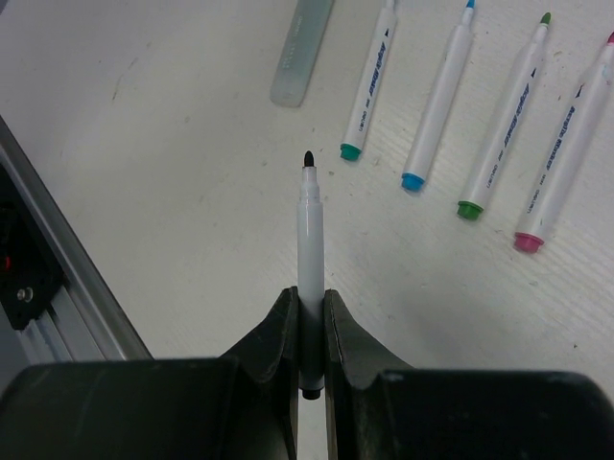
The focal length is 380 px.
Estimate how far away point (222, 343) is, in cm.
25.3
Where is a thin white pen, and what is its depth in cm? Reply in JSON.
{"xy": [427, 138], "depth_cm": 20.7}
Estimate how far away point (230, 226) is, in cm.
26.2
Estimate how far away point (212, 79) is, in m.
0.288
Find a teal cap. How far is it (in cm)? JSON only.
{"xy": [350, 152], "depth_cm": 22.4}
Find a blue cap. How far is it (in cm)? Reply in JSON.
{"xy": [413, 182], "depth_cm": 20.6}
